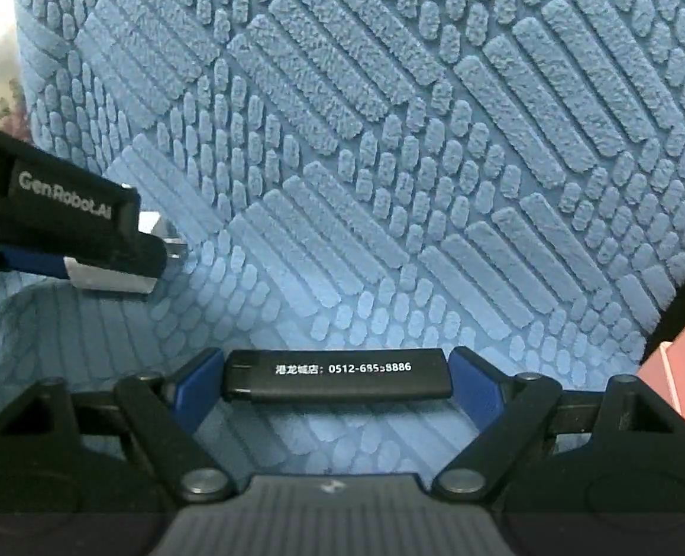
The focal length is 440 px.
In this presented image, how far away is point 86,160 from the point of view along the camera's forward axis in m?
0.196

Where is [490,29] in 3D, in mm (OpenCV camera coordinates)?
(48, -78, 115)

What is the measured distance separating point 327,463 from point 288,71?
0.473 ft

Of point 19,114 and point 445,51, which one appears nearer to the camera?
point 445,51

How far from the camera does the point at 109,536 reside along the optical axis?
4.2 centimetres

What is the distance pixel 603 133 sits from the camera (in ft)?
0.402

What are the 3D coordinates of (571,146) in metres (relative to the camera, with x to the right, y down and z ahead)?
(0.080, -0.044, 0.130)

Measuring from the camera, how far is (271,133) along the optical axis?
0.163 m

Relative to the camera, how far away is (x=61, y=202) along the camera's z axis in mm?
92

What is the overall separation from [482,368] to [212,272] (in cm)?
14.2

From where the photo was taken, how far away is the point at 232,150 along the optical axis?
0.570 ft

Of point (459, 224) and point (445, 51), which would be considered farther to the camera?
point (459, 224)

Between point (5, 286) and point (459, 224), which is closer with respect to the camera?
point (459, 224)

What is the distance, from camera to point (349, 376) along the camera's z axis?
0.419 feet

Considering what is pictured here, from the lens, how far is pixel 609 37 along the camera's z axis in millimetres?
102

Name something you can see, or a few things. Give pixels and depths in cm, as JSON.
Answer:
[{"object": "black lighter", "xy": [336, 375], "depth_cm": 12.8}]

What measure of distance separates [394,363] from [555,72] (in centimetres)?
10.7

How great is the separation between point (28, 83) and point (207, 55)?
0.373 feet
